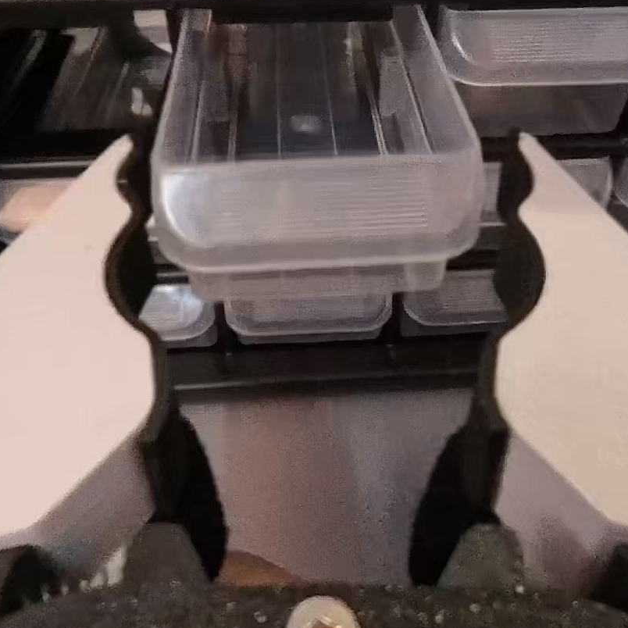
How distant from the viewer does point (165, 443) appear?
0.250 feet

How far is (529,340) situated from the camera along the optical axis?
0.273 ft

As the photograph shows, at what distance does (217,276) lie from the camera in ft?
0.359

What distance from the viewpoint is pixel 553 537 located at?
72 mm

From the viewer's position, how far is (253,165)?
0.102 metres

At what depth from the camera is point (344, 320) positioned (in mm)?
210

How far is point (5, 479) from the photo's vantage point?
71mm

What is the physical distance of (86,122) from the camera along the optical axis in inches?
6.87
